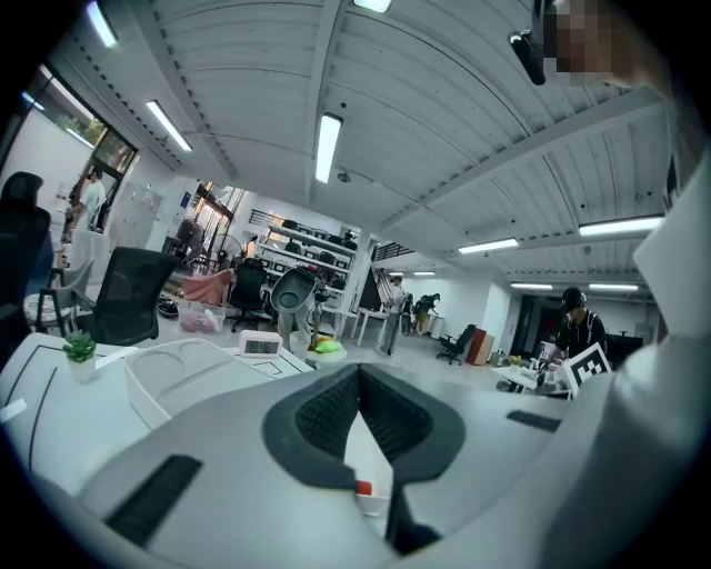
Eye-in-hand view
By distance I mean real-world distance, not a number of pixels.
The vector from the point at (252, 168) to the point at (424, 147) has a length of 122.9 inches.
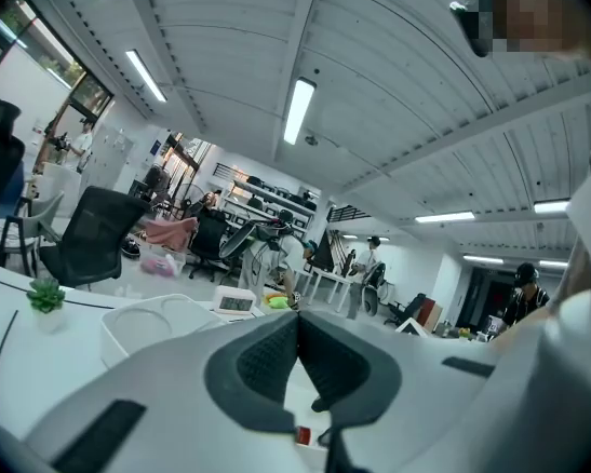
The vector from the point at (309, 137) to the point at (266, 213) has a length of 67.1 inches.
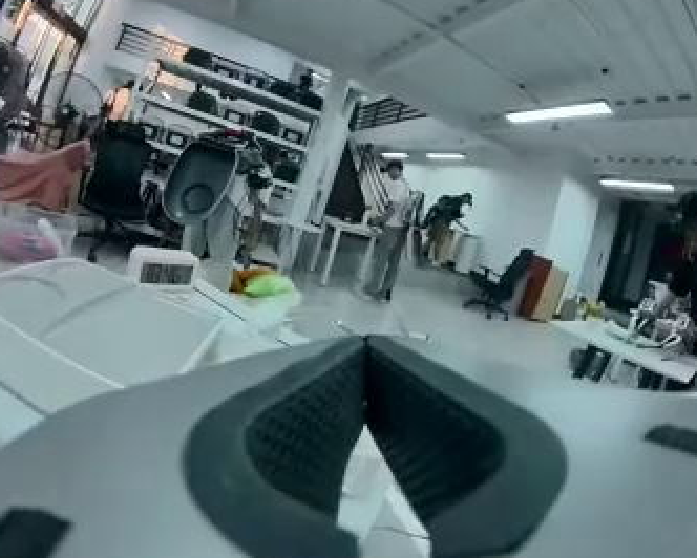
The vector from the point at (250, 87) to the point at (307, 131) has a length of 34.4 inches.
